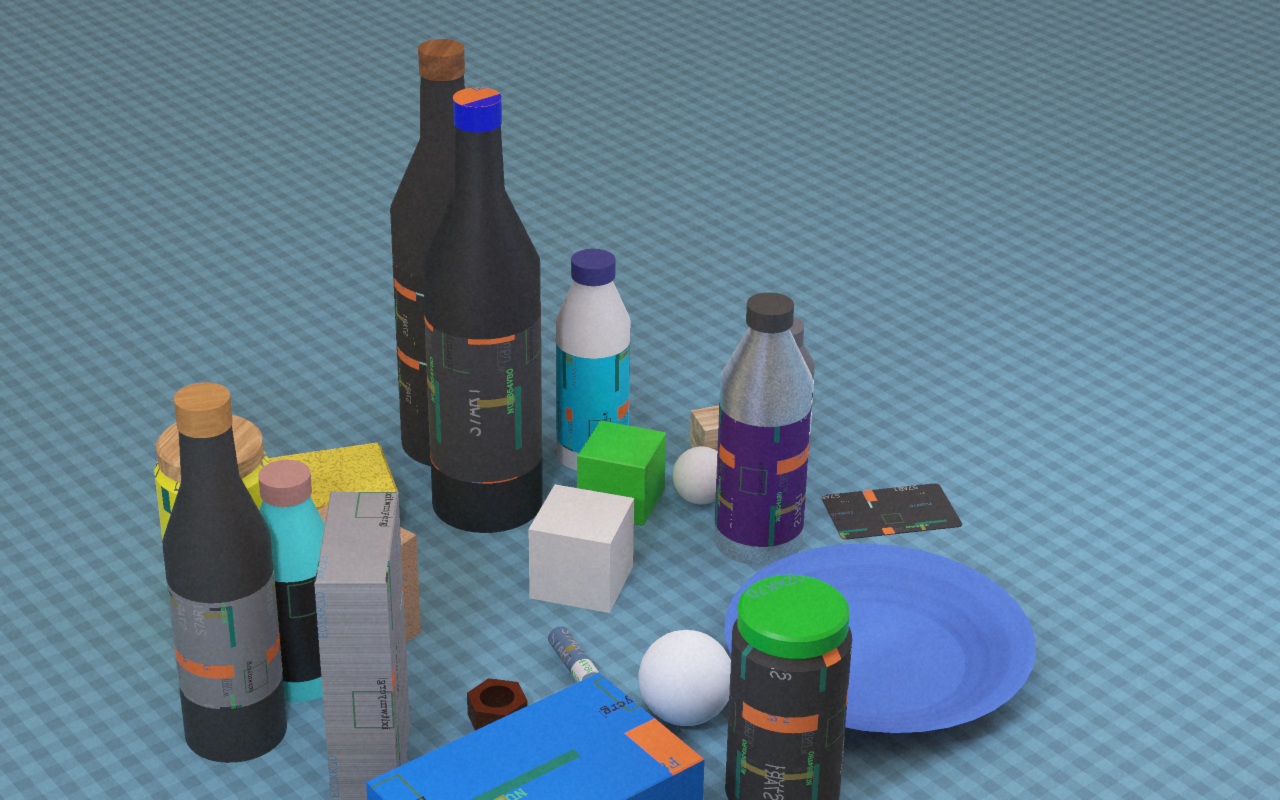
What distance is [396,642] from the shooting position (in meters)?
1.227

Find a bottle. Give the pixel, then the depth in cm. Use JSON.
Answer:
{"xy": [590, 354], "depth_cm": 151.3}

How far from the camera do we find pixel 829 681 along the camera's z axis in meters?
1.198

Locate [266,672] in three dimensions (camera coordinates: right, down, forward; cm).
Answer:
(-21.4, 15.6, 127.5)

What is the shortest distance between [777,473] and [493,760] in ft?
1.053

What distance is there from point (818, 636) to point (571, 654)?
0.752 feet

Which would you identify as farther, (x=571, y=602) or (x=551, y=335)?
(x=551, y=335)

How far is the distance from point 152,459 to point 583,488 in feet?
1.027

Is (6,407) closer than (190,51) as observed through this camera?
Yes

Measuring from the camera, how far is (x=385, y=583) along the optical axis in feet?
3.822

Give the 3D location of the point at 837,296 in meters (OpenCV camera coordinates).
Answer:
(0.159, -0.083, 1.790)

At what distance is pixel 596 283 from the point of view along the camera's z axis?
149.7 cm

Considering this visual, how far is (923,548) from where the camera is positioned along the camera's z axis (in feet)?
4.887

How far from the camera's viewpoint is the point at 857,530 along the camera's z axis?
1.505 metres

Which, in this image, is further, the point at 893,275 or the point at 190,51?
the point at 190,51

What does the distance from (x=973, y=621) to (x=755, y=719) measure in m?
0.244

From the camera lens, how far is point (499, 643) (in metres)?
1.394

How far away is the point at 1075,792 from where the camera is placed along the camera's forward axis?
1.282 m
